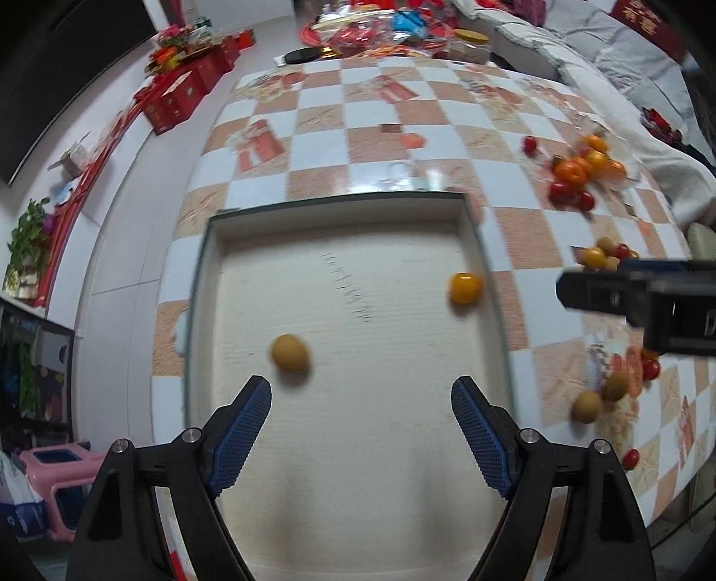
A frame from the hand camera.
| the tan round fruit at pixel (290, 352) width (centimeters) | 2.6 |
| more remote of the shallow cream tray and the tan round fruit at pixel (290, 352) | shallow cream tray |
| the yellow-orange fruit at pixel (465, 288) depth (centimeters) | 17.9 |
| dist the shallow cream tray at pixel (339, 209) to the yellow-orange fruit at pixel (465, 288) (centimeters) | 10.9 |
